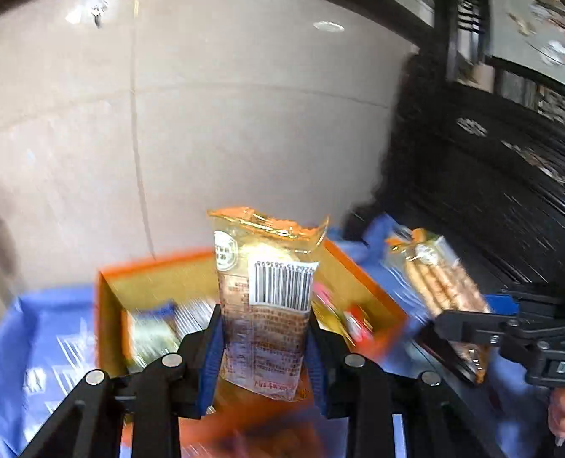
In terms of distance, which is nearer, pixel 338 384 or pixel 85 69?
pixel 338 384

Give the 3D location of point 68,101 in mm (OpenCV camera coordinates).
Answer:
(-289, -187, 234)

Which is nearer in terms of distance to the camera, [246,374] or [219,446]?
[246,374]

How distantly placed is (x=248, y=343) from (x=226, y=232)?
5.0 centimetres

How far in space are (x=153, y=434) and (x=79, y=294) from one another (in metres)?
0.424

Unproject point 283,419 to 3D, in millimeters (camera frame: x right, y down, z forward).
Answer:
(6, 218, 239)

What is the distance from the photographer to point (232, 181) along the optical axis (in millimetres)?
438

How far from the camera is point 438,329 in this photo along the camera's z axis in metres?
0.127

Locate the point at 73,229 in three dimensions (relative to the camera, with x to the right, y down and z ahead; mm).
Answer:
(-337, -6, 322)

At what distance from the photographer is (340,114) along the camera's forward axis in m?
0.474

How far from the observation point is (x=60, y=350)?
257 millimetres

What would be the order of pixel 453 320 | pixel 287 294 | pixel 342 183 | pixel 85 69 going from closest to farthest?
pixel 287 294 → pixel 453 320 → pixel 85 69 → pixel 342 183

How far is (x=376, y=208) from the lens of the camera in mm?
527

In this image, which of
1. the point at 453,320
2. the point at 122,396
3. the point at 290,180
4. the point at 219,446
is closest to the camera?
the point at 122,396

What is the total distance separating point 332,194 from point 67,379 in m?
0.612

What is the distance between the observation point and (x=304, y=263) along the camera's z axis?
9.4cm

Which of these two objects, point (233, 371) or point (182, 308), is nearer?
point (233, 371)

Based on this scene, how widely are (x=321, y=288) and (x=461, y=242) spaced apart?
35.4cm

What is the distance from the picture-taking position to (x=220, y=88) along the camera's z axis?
1.136 ft

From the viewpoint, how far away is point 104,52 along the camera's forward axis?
22.8cm

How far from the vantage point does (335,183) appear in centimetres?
55.6

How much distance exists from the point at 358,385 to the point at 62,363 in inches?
16.47

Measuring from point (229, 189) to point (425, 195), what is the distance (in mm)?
449
